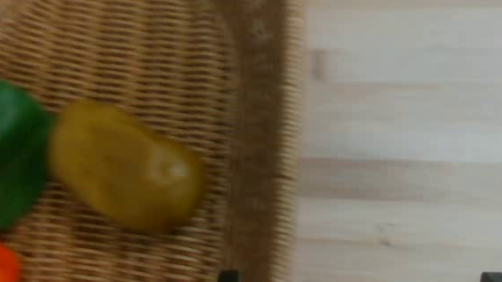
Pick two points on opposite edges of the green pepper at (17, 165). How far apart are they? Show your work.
Physical span ≈ 8.0 cm
Edge pixels: (17, 86), (17, 220)
Span in pixels = 220 - 86 = 134 px
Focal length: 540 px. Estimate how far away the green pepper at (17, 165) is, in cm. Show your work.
Distance = focal length × physical span / span in pixels = 540 × 8.0 / 134 = 32.2 cm
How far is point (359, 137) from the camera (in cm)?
31.7
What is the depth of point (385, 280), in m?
0.30
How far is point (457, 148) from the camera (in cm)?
30.9
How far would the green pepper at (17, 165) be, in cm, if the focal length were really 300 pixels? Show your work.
Distance = focal length × physical span / span in pixels = 300 × 8.0 / 134 = 17.9 cm
